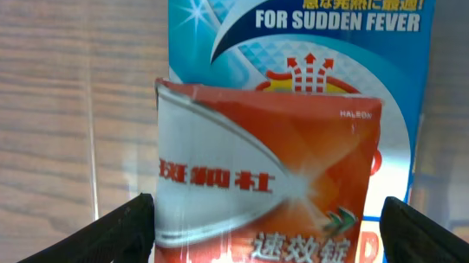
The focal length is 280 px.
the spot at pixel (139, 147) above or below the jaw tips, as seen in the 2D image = above
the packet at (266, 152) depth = 86 mm
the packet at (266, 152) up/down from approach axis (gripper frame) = 25 mm up
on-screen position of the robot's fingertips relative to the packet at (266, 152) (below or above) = below
